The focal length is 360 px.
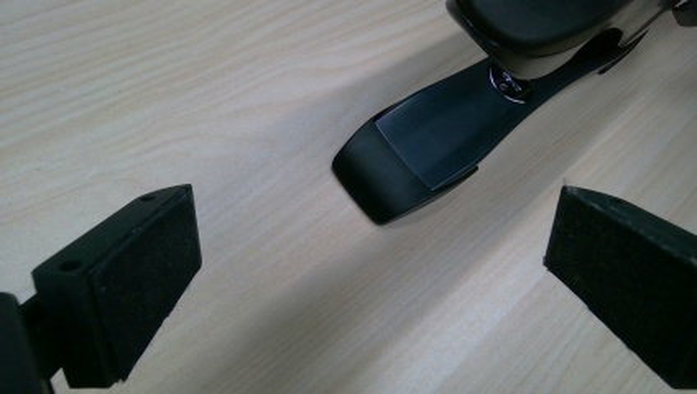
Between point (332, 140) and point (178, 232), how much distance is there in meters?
0.104

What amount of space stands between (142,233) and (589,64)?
24.5cm

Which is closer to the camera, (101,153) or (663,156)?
(101,153)

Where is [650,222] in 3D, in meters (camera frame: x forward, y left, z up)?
(0.067, -0.057, -0.005)

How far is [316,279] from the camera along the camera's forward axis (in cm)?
14.8

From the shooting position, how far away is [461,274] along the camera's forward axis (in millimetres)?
161

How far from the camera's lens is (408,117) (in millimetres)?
174

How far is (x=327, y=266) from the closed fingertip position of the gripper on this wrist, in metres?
0.049

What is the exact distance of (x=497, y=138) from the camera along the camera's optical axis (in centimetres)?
17.7

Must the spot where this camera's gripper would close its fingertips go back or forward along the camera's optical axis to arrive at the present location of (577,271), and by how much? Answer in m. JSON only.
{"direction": "back", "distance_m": 0.035}

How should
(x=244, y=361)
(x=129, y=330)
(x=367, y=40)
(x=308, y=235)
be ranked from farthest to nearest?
(x=367, y=40), (x=308, y=235), (x=244, y=361), (x=129, y=330)

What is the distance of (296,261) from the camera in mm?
149

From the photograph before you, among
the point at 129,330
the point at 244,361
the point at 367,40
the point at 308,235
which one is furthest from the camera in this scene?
the point at 367,40

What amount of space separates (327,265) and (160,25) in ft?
0.482

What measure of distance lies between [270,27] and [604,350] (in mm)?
229

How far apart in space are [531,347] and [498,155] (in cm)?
9.5

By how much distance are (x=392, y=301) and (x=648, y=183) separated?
0.172 m

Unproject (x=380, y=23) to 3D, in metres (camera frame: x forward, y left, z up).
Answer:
(0.209, -0.020, 0.102)

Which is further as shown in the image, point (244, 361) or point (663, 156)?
point (663, 156)

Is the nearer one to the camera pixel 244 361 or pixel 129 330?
pixel 129 330

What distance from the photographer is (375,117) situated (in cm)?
17.4

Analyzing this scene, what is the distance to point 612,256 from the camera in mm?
69

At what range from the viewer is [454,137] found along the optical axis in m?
0.173

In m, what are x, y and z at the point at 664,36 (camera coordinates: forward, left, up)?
(0.261, -0.235, 0.118)

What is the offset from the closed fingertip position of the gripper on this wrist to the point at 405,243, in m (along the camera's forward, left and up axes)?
(0.049, -0.016, -0.015)

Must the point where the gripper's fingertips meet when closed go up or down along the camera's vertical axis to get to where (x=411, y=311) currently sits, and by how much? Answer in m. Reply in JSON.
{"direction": "down", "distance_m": 0.042}

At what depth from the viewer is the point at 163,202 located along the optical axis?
3.07 inches
